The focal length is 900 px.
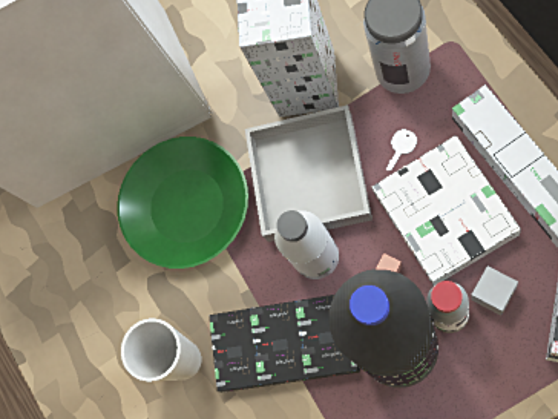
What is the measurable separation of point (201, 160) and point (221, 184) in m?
0.041

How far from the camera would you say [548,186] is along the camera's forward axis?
98.6 centimetres

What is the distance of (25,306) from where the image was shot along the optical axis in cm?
111.7

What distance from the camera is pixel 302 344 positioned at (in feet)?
3.322

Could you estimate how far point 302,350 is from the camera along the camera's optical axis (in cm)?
101.1

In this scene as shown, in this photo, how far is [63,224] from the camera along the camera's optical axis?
1.135 m

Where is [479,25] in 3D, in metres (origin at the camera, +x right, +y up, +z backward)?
(0.240, 0.220, -1.091)

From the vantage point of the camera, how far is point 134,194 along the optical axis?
43.66 inches

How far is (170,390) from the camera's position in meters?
1.052

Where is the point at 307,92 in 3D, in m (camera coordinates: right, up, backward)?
(0.033, 0.135, -1.046)

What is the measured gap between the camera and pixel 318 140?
1091mm

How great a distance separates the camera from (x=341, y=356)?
100.0 cm

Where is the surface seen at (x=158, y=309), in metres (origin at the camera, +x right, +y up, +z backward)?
(-0.145, -0.120, -1.081)

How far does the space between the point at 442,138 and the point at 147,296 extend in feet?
1.308
